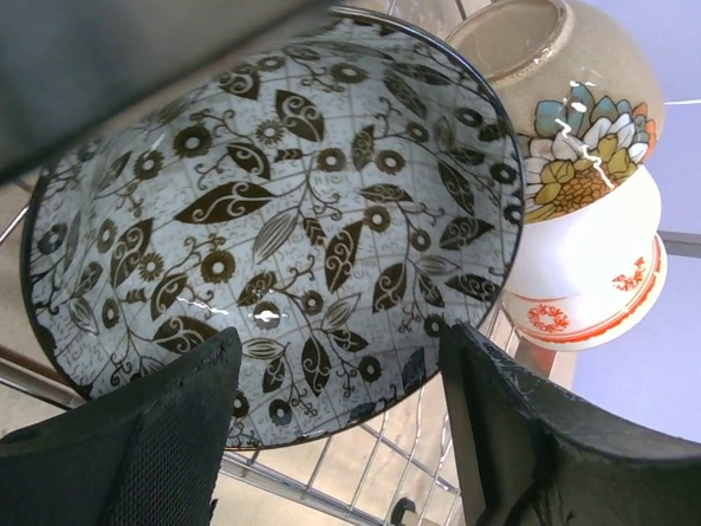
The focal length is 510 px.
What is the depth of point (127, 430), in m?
0.081
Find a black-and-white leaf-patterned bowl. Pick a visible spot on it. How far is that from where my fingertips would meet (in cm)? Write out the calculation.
Where the fingertips would meet: pixel (348, 333), depth ≈ 14.8 cm
Black-and-white leaf-patterned bowl: pixel (296, 213), depth ≈ 15.4 cm
Ahead = object depth - fingertip depth = 15.4 - 14.8 = 0.6 cm
Right of the fingertips ≈ -1.6 cm
Down from the fingertips ≈ -3.5 cm
Total distance = √(ahead² + right² + down²) = √(0.6² + (-1.6)² + (-3.5)²) = 3.9 cm
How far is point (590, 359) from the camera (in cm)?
72.0
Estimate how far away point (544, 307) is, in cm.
31.9
